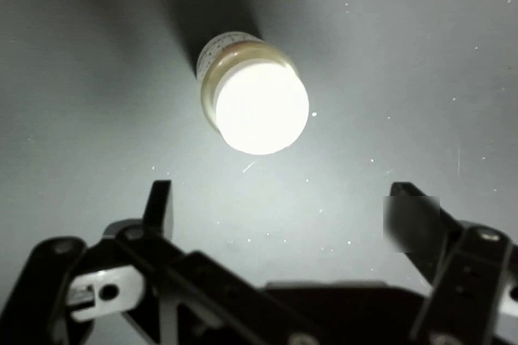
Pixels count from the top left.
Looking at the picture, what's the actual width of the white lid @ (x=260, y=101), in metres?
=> about 0.040 m
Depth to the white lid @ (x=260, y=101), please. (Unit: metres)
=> about 0.168 m
